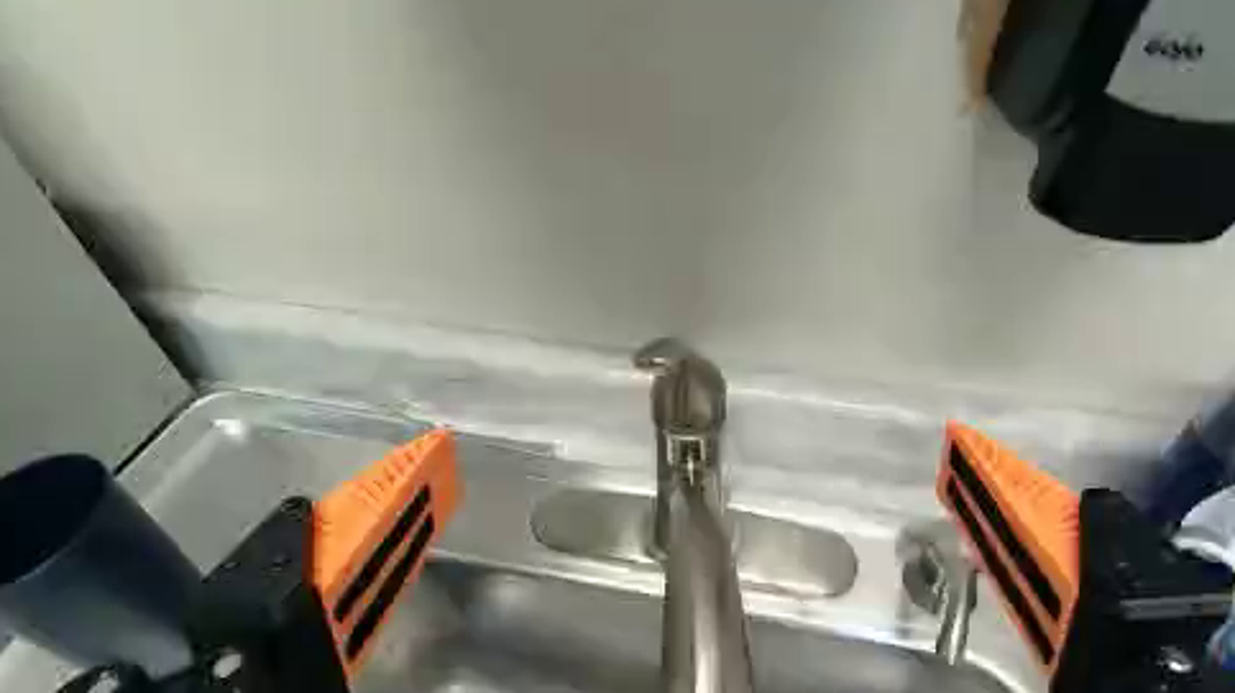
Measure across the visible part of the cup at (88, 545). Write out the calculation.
Real size ≈ 9.4 cm
Opposite edges: (39, 645), (119, 485)
Size in the image = √((119 − 39)² + (645 − 485)²) = 179 px
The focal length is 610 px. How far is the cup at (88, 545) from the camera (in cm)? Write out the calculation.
Depth = focal length × real size / size in the image = 610 × 9.4 / 179 = 32.0 cm
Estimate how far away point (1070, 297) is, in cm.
41.5
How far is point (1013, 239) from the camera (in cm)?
39.4
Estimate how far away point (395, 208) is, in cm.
46.9
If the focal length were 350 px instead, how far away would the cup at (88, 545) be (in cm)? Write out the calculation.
Depth = focal length × real size / size in the image = 350 × 9.4 / 179 = 18.4 cm
